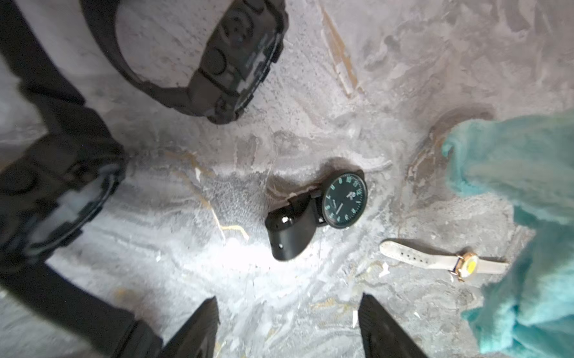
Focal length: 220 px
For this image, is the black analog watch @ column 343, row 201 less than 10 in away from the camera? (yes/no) yes
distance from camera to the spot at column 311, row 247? 6.5 in
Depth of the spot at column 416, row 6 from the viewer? 5.8 in
